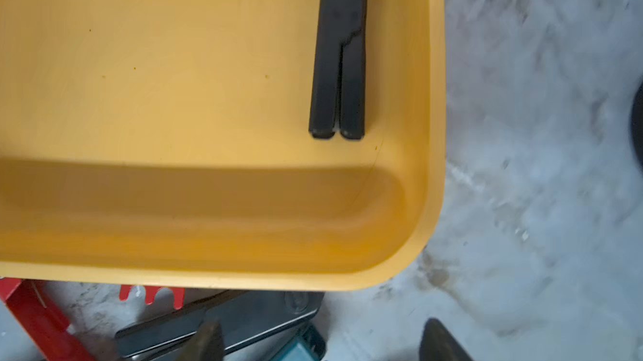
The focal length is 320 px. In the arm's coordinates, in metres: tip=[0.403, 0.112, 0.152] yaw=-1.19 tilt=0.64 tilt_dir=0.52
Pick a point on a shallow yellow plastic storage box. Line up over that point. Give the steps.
Shallow yellow plastic storage box: pixel (93, 8)
Spot straight below the gripper: (338, 289)
Error right in the picture ≈ -0.203 m
Error up in the picture ≈ 0.186 m
Picture right, in the arm's axes = (cos(yaw), sin(yaw)) = (cos(-1.19), sin(-1.19)) = (0.372, -0.928)
Picture up, in the arm's axes = (-sin(yaw), cos(yaw)) = (0.928, 0.372)
Move = error right * picture right + error up * picture up = -0.203 * (0.372, -0.928) + 0.186 * (0.928, 0.372) = (0.097, 0.258) m
Target = tip + move = (0.403, 0.112) + (0.097, 0.258) = (0.500, 0.370) m
Length of the move = sqrt(0.097^2 + 0.258^2) = 0.276 m
Lined up to begin with (within 0.02 m)? 0.276 >= 0.02, so no
